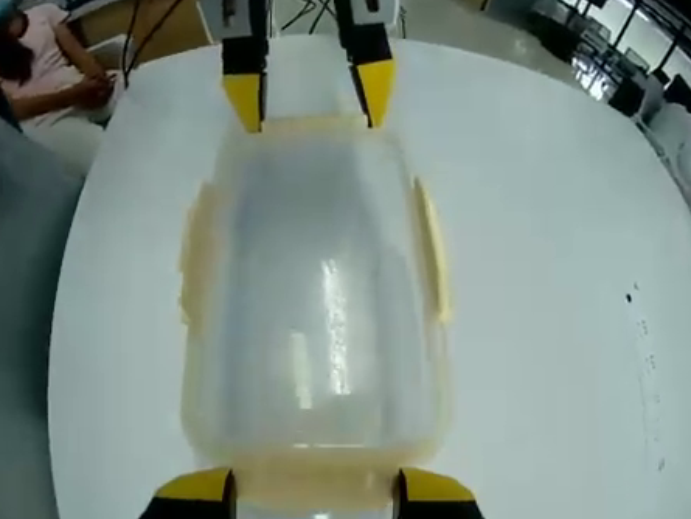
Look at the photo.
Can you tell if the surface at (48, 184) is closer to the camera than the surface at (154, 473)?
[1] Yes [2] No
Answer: 2
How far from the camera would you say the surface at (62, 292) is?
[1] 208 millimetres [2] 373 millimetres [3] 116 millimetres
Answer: 1
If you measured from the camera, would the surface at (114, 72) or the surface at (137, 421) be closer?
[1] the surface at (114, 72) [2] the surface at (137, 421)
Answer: 2
